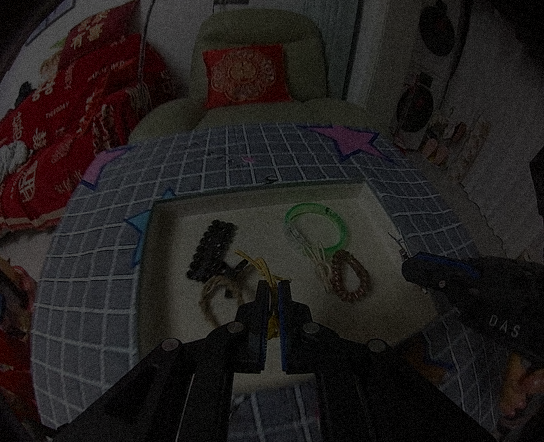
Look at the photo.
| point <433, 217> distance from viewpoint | 12.0 inches |
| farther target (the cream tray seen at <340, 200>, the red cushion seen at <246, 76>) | the red cushion |
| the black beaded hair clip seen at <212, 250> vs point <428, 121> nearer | the black beaded hair clip seen at <212, 250> |
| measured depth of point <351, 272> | 8.9 inches |
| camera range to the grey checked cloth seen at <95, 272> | 7.7 inches |
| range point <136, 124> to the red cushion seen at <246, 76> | 21.5 inches |
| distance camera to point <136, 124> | 26.1 inches |
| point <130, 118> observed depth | 24.5 inches |
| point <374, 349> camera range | 2.5 inches |
